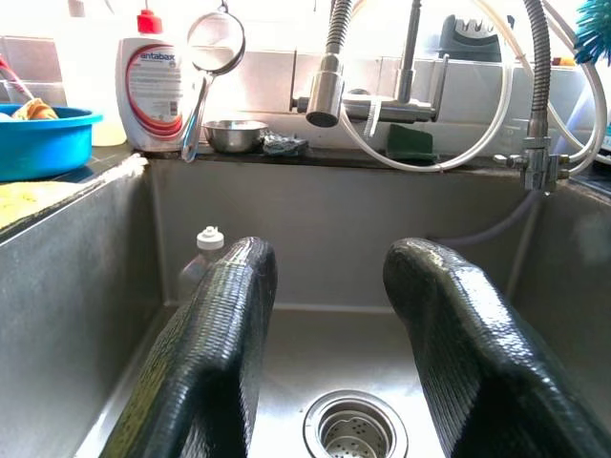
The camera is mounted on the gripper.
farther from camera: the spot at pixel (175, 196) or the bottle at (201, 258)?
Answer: the spot at pixel (175, 196)
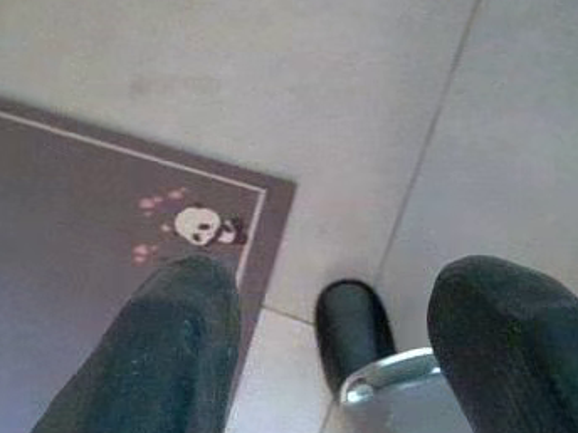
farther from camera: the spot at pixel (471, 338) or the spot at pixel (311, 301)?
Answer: the spot at pixel (311, 301)
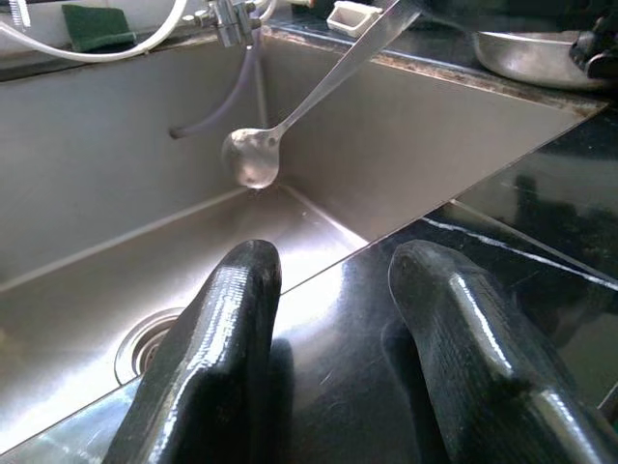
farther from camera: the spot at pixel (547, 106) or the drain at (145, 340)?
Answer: the drain at (145, 340)
